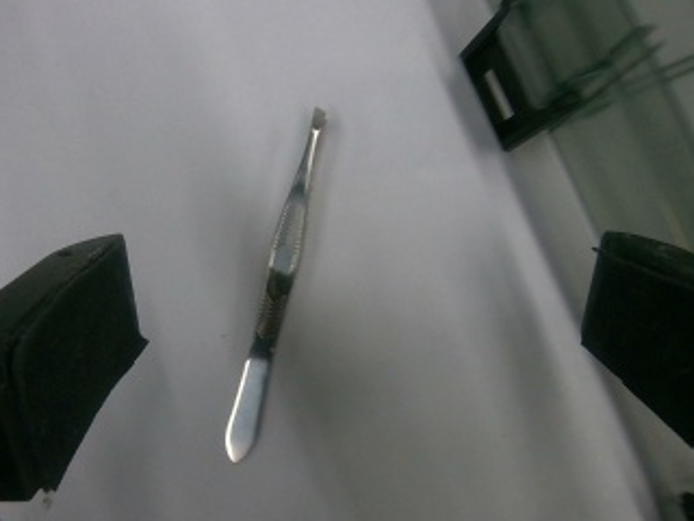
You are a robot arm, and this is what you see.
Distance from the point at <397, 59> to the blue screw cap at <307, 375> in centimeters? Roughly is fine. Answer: not found
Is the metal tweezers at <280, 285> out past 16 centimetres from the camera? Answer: no
